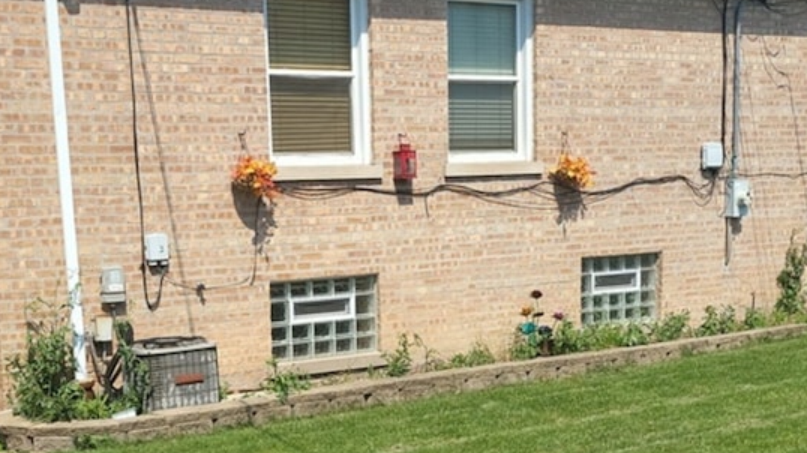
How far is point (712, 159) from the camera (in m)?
11.812
